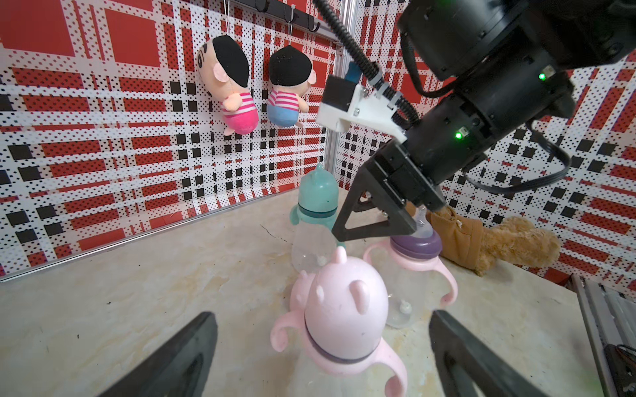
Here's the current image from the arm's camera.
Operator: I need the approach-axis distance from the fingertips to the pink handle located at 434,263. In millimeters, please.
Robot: To be level with the pink handle located at 434,263, the gripper must still advance 166mm.
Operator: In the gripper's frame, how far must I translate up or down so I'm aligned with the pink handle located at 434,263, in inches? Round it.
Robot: The TCP, moving up or down in gripper coordinates to center on the pink handle located at 434,263, needs to go 5in down.
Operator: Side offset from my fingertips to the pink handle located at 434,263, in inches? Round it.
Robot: The side offset from the fingertips to the pink handle located at 434,263 works out to 6in right.
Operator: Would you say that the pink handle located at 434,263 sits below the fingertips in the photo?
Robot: No.
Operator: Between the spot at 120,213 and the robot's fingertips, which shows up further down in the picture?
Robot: In the picture, the robot's fingertips appear further down.
